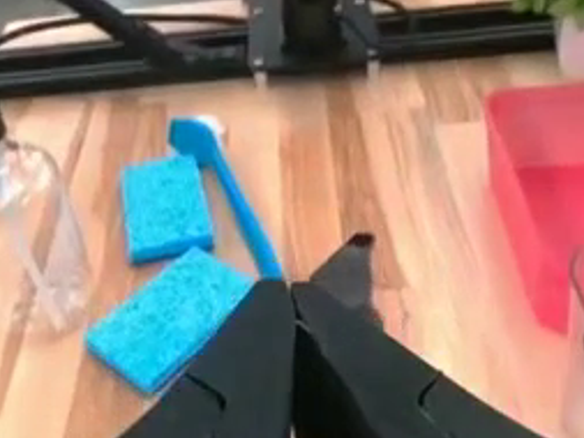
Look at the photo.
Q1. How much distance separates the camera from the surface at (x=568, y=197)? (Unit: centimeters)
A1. approximately 53.7 centimeters

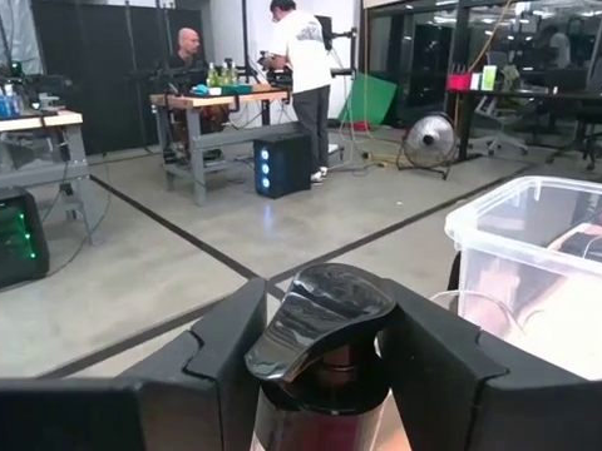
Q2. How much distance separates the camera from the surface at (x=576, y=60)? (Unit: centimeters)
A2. approximately 374.5 centimeters

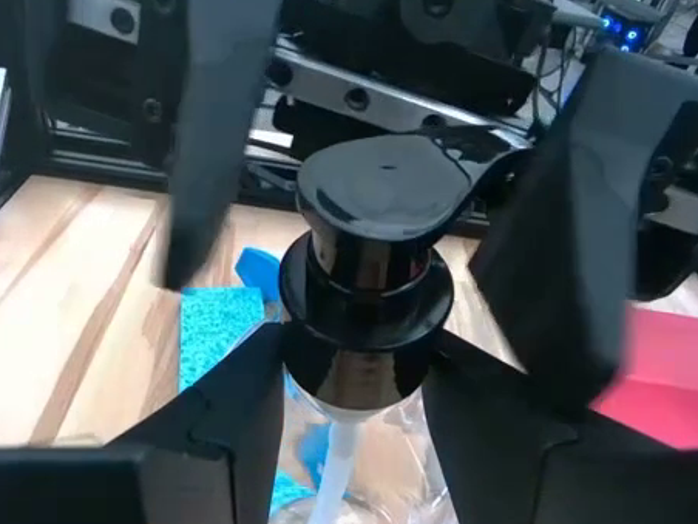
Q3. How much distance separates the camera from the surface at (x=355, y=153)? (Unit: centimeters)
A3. approximately 8.5 centimeters

